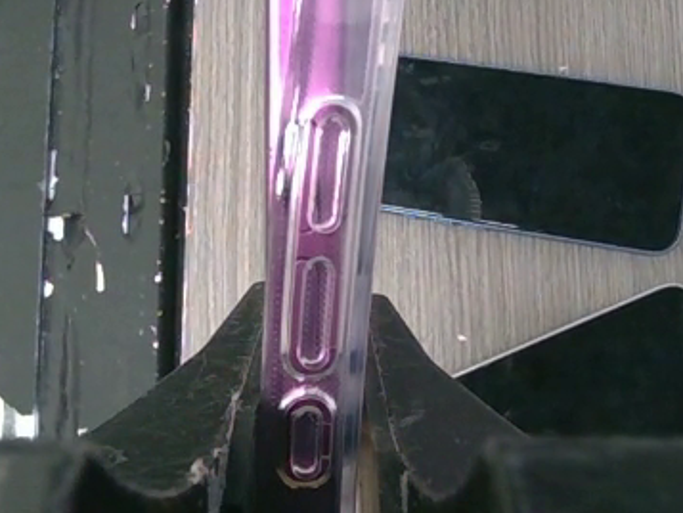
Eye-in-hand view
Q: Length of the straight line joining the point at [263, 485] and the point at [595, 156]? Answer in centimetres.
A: 29 cm
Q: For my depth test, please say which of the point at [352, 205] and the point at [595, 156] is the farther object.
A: the point at [595, 156]
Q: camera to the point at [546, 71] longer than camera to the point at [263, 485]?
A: yes
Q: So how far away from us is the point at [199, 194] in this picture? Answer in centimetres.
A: 39 cm
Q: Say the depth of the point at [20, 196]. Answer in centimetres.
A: 40 cm
